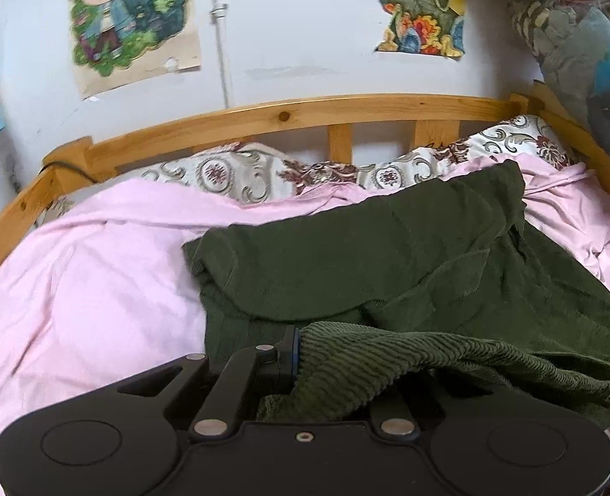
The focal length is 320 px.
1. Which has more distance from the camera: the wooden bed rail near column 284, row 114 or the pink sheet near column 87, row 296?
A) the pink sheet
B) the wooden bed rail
B)
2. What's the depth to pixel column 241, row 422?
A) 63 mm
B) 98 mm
A)
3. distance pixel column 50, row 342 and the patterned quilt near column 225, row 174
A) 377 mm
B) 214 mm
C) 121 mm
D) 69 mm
A)
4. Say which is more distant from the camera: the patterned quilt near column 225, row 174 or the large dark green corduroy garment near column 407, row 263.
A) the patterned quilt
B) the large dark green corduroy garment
A)
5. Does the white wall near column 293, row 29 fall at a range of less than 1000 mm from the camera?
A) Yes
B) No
A)
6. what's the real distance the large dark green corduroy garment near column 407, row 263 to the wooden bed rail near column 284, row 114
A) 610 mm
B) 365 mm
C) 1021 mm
B)
